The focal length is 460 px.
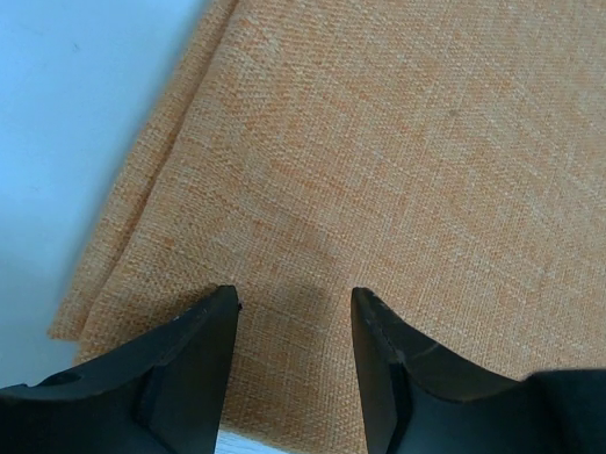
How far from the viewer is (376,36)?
0.556ft

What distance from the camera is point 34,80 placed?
0.14 metres

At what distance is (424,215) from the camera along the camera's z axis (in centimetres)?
17.7

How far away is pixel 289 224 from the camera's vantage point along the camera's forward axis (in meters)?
0.15

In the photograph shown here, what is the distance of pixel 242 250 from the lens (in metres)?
0.15

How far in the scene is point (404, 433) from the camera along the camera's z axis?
0.237ft

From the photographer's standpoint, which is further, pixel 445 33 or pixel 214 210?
pixel 445 33

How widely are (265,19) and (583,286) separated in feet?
0.58

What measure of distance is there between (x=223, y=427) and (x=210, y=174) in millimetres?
80

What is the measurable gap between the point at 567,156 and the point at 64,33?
0.670 ft

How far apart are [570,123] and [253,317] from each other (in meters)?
0.17

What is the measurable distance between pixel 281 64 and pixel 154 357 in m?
0.10

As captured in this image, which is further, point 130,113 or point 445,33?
point 445,33

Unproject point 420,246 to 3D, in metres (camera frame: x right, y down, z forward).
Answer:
(0.046, 0.008, 0.175)

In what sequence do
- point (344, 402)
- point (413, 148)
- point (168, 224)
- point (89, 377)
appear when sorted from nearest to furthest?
1. point (89, 377)
2. point (168, 224)
3. point (344, 402)
4. point (413, 148)

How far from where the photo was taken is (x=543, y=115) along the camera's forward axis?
20.0 centimetres

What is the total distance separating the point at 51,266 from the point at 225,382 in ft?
0.21

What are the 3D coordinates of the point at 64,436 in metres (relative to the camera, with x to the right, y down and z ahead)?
(-0.026, 0.023, 0.049)

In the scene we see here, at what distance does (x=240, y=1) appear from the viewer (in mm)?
143

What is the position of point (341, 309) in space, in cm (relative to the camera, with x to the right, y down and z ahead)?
(1.4, 2.9, 16.1)

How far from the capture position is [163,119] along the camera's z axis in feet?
0.46

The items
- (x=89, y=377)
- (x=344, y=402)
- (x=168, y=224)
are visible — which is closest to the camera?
(x=89, y=377)

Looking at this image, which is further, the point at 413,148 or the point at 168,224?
the point at 413,148
